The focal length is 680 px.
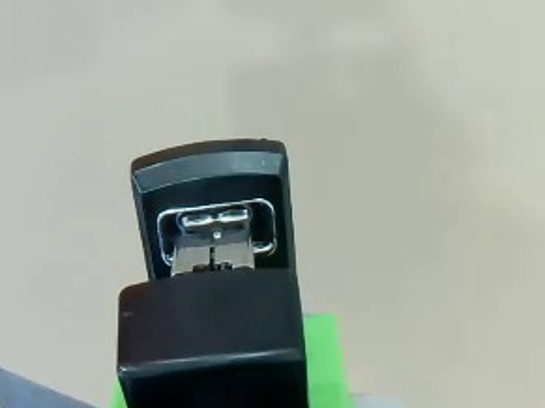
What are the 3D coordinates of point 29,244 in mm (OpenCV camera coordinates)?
(-152, 26, 407)

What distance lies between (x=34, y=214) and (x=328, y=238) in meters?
0.179

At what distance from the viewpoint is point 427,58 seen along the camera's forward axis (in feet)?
1.140

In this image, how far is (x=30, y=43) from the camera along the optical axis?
0.371 meters

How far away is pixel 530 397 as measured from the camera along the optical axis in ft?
1.283

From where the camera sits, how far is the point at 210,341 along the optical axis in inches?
3.71

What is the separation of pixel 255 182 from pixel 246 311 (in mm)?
40

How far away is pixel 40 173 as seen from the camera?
1.289ft

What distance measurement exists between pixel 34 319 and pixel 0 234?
0.199 ft

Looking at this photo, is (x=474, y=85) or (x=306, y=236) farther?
(x=306, y=236)

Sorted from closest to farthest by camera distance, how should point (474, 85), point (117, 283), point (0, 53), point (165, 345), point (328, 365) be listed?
1. point (165, 345)
2. point (328, 365)
3. point (474, 85)
4. point (0, 53)
5. point (117, 283)

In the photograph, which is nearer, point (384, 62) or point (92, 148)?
point (384, 62)

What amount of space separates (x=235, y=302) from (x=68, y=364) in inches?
14.33

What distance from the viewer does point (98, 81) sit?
1.223ft

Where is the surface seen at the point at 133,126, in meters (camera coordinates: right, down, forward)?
(-0.078, -0.044, 0.378)

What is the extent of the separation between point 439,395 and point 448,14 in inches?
8.74

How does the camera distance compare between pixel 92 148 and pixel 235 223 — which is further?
pixel 92 148

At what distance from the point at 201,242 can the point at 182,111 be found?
0.249 m

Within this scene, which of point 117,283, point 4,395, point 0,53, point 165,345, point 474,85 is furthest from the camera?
point 4,395

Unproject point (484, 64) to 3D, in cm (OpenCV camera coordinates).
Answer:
(11.3, -7.2, 34.4)

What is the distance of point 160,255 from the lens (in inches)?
5.28

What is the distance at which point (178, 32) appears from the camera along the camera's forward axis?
1.181 ft

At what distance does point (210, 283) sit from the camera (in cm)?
10.2
